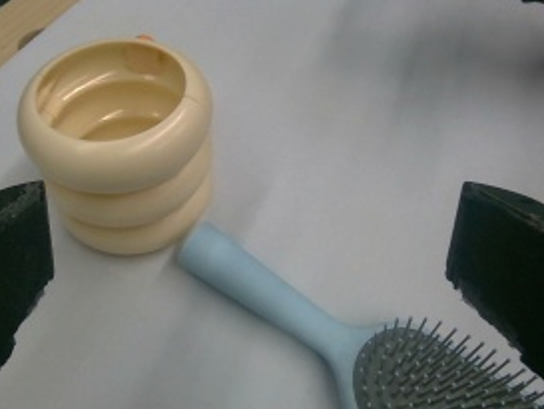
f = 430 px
Q: Loading items starting from the right side of the image, is the handle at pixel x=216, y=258 loaded before or after the hairbrush?
A. before
B. after
A: B
Q: If the hairbrush were pushed a little toward the right edge of the frame, would it get farther from the centre?
A. yes
B. no
A: A
Q: If you slide a card upward over the picture from the bottom, which of the handle or the hairbrush disappears later?
A. the handle
B. the hairbrush
A: A
